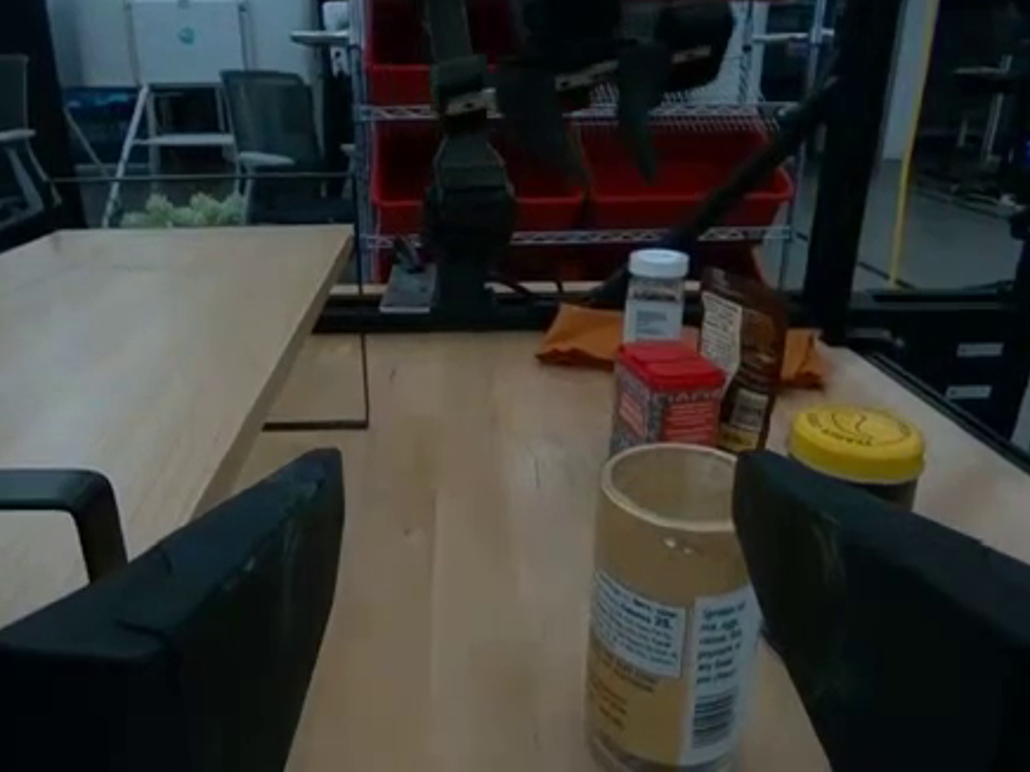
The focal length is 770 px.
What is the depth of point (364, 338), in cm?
72.5
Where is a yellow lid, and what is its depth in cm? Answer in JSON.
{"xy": [854, 442], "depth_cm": 29.4}
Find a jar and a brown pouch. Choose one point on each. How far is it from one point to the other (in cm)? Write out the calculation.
Jar: pixel (660, 265), depth ~ 58.8 cm
Brown pouch: pixel (742, 336), depth ~ 45.7 cm
Offset across the image ~ 6.0 cm
Depth offset = 58.8 - 45.7 = 13.1 cm
Straight-line distance = sqrt(offset across the image**2 + depth offset**2) = sqrt(6.0**2 + 13.1**2) = 14.4 cm
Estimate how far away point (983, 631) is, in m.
0.06
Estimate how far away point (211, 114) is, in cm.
477.1
